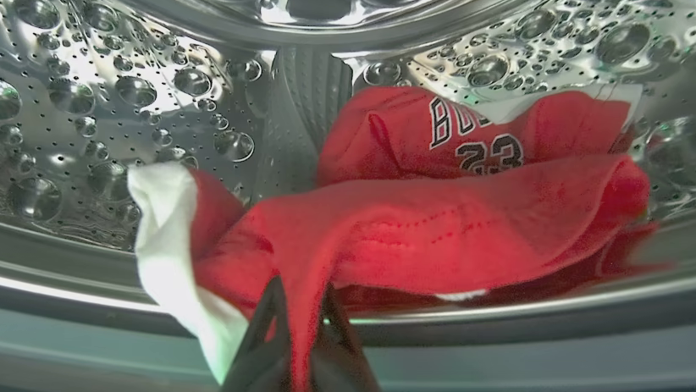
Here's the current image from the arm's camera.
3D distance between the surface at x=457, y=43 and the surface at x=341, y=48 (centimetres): 8.0
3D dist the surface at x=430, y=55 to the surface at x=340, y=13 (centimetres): 7.0
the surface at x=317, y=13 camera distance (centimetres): 30.8
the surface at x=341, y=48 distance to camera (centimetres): 31.3
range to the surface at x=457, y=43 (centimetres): 30.8
